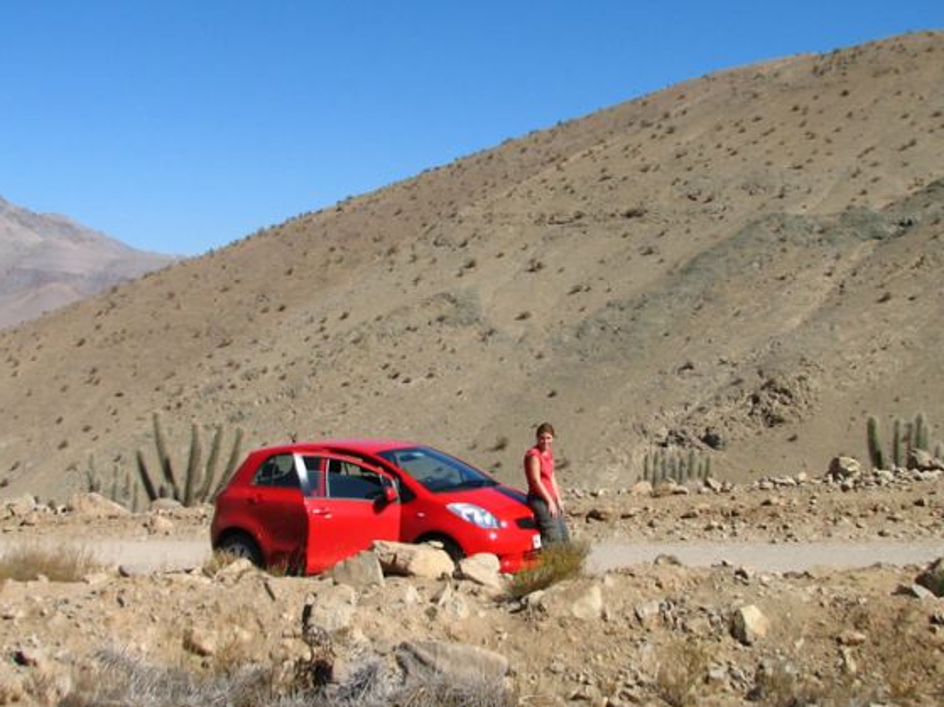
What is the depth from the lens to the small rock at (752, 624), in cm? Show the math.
Edge pixels: (750, 604), (750, 645)
Actual span across the view ≈ 29.2 cm
Apparent span = 645 - 604 = 41 px
Focal length ≈ 1130 px
Distance from the camera = focal length × actual span / apparent span = 1130 × 29.2 / 41 = 804.8 cm
